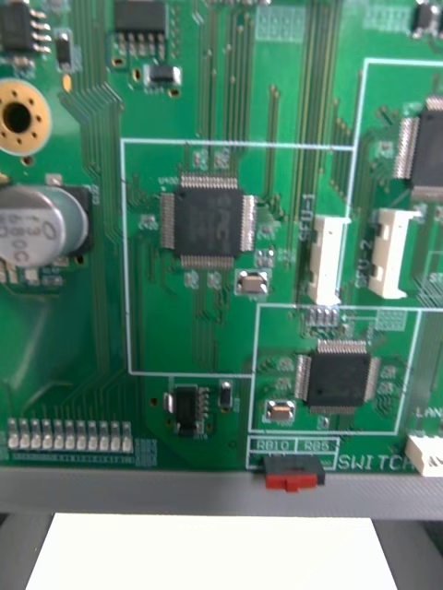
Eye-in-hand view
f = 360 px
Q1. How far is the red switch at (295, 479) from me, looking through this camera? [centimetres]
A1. 6.0 centimetres

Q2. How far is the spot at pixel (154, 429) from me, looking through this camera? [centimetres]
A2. 6.3 centimetres

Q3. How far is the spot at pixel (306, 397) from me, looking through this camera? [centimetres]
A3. 6.1 centimetres

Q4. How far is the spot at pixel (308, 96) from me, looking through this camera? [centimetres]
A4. 4.9 centimetres

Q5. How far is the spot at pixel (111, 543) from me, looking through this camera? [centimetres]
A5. 25.4 centimetres

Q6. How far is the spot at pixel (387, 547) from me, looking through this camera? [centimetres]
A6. 9.2 centimetres

